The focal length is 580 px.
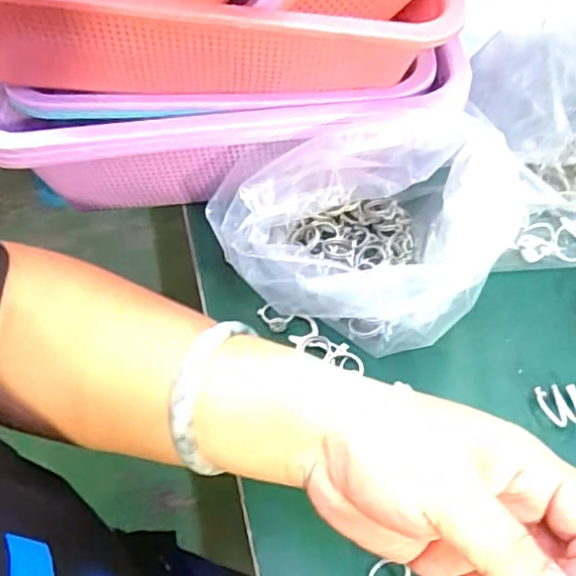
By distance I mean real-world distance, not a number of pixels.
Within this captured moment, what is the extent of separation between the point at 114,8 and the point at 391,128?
152mm

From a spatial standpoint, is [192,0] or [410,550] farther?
[192,0]

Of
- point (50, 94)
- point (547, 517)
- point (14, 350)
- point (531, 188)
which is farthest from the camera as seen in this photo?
point (50, 94)

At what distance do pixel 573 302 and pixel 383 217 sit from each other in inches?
5.17

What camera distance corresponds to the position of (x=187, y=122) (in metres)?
0.343

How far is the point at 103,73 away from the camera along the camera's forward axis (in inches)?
13.57

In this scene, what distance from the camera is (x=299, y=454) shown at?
219mm

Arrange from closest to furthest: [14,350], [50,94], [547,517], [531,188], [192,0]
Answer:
[547,517]
[14,350]
[192,0]
[531,188]
[50,94]

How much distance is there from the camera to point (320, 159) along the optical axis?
13.19 inches

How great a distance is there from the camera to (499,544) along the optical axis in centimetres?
17.7

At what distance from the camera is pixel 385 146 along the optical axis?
12.98 inches

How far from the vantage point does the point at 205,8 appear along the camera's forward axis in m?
0.294

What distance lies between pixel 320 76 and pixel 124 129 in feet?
0.389

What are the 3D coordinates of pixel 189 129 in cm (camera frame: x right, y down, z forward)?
(-5.6, -9.0, 34.1)

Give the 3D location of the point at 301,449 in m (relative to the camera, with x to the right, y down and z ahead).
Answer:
(0.005, 0.062, 0.218)

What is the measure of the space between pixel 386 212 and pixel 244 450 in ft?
0.702

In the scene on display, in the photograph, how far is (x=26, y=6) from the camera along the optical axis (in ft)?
0.940

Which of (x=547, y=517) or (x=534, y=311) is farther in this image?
(x=534, y=311)

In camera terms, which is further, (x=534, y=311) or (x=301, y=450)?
(x=534, y=311)

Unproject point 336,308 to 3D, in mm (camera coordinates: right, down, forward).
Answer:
(26, 11, 310)

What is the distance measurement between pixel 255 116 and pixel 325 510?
0.222 m

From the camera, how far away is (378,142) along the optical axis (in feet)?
1.081

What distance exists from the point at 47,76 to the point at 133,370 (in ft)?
0.641
